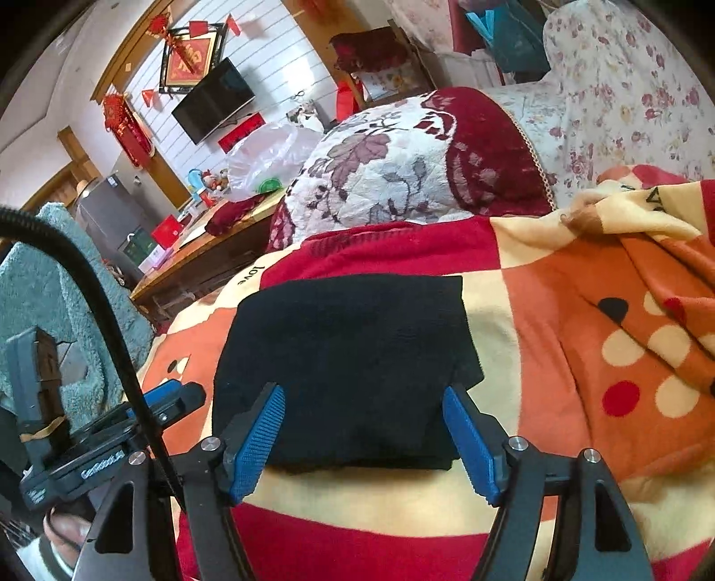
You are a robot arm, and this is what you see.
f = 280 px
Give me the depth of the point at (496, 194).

322 mm

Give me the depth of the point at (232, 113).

1457 mm

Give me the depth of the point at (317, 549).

143 mm

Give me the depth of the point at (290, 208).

483 mm

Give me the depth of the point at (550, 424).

148 mm

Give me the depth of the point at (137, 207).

2032 mm

